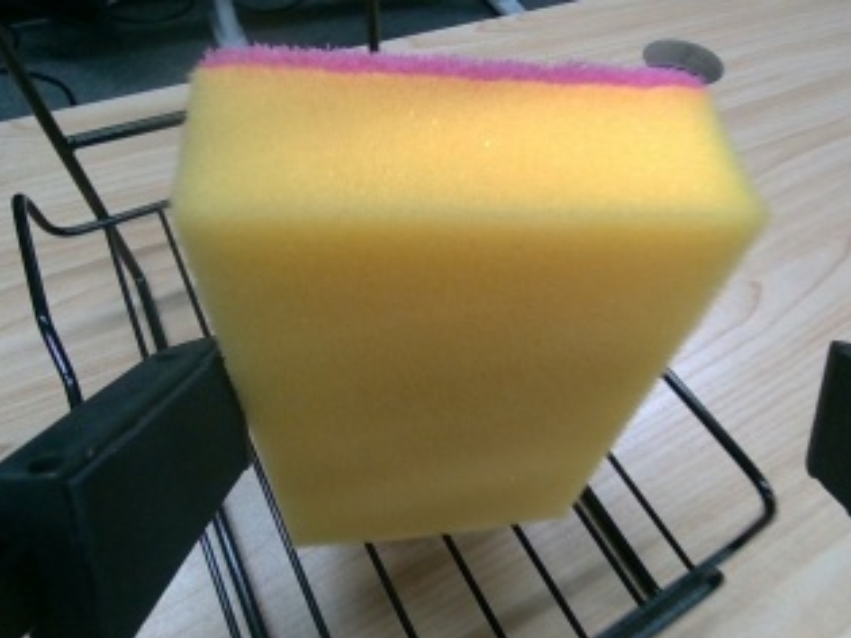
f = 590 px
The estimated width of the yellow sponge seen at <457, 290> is 6.9 centimeters.
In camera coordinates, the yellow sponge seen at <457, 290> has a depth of 7.7 centimeters.
